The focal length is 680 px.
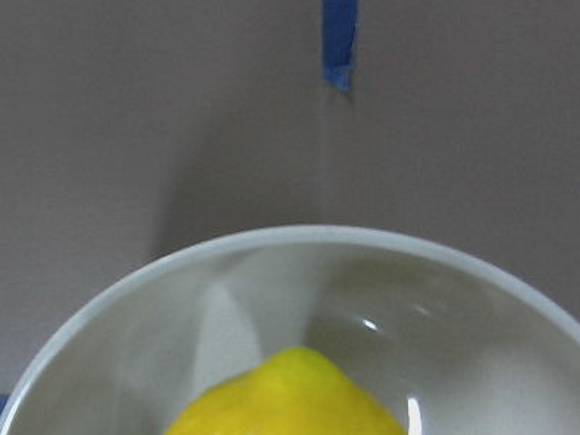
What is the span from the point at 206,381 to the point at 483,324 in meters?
0.086

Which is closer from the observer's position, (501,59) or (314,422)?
(314,422)

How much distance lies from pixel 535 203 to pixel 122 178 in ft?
0.395

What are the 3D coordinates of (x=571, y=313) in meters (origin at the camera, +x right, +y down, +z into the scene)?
(0.083, 0.029, 0.210)

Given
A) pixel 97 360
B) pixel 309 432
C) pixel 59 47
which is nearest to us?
pixel 309 432

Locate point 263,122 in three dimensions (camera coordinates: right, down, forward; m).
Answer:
(-0.008, -0.027, 0.200)

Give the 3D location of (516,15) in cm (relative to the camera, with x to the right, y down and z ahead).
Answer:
(6.1, -5.4, 19.5)

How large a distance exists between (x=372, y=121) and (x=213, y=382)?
9.2 centimetres

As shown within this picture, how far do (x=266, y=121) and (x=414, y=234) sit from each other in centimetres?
5.5

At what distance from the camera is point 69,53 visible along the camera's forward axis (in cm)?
19.7

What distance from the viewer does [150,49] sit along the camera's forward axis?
197 millimetres

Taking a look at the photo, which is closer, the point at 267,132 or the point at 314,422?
the point at 314,422

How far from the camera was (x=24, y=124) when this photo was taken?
0.200 meters

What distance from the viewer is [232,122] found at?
20.0 cm

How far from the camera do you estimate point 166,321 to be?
0.198 meters

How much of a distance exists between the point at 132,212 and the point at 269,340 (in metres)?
0.057

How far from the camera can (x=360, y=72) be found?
19.8cm

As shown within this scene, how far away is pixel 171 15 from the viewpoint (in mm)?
195

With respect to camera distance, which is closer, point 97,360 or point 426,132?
point 97,360

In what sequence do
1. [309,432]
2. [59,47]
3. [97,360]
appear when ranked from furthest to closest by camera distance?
[59,47] → [97,360] → [309,432]

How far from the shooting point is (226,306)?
205 mm

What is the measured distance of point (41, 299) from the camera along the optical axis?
0.210 metres

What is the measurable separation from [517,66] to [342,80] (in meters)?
0.047
